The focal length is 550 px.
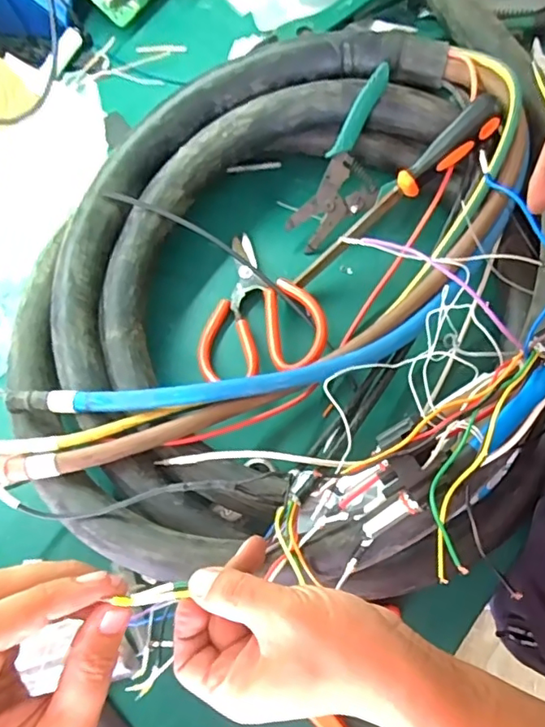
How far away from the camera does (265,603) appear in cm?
25.0

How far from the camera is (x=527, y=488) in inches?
16.69

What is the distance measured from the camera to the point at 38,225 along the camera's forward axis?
26.86 inches

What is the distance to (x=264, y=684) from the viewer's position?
9.43 inches

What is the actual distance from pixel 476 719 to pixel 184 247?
1.681 feet

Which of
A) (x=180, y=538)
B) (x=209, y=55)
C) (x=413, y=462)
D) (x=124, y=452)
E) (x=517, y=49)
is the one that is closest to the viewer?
(x=413, y=462)

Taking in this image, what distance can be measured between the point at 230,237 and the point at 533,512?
1.375 ft

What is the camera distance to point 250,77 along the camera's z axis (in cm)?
59.3

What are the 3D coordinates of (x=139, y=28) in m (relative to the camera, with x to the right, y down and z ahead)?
(-0.141, -0.373, 0.763)

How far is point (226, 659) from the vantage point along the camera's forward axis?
26.0cm

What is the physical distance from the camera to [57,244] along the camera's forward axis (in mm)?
616

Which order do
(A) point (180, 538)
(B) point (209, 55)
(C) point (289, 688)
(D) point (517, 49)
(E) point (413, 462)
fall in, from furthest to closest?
1. (B) point (209, 55)
2. (D) point (517, 49)
3. (A) point (180, 538)
4. (E) point (413, 462)
5. (C) point (289, 688)

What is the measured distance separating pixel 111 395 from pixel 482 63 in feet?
1.46

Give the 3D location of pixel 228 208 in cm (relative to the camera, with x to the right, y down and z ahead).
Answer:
(-3.8, -15.4, 64.7)

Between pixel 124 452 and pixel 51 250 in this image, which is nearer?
pixel 124 452

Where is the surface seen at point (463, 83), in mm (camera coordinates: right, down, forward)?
(186, -255, 556)

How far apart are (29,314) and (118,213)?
0.416 ft

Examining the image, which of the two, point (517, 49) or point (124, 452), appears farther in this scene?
point (517, 49)

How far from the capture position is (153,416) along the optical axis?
0.49m

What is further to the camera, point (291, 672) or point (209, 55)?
point (209, 55)

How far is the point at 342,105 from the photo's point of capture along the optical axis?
1.902ft

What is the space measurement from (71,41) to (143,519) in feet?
1.89

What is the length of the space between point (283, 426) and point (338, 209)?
0.22m
